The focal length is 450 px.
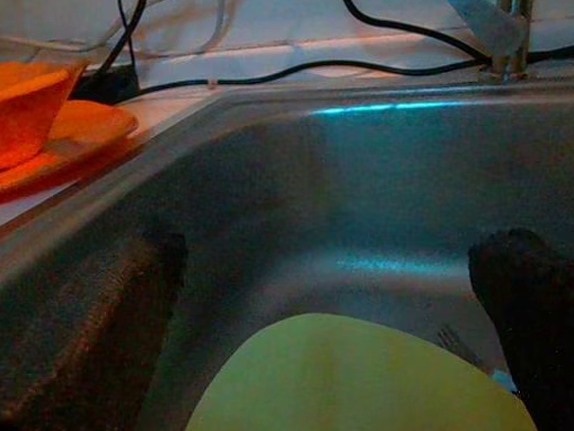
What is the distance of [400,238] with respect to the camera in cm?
40.1

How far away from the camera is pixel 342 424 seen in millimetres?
276

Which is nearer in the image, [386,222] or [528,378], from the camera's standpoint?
[528,378]

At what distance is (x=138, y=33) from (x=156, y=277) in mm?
487

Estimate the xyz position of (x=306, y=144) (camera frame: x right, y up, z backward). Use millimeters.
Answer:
(16, 62, -383)

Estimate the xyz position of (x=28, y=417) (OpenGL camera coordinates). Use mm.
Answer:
(-30, -24, -53)

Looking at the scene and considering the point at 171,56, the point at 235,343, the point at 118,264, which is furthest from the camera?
the point at 171,56

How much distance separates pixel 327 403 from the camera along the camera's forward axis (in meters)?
0.29

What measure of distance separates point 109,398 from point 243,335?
0.30 metres

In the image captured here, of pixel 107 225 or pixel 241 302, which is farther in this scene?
pixel 241 302

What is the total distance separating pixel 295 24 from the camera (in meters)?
0.44

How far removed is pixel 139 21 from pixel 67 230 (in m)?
0.33

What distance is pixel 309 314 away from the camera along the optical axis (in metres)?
0.36

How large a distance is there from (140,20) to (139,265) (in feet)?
1.57

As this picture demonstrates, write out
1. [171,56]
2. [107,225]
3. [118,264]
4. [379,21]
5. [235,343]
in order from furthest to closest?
1. [171,56]
2. [379,21]
3. [235,343]
4. [107,225]
5. [118,264]

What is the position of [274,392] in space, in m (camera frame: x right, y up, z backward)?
(-0.009, -0.120, -0.303)

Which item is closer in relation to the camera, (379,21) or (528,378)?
(528,378)

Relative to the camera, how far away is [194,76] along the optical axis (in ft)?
1.64

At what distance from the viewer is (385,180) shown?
384 mm

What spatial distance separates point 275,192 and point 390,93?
0.421ft

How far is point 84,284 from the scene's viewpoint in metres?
0.07

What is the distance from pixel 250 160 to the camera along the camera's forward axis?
1.221ft
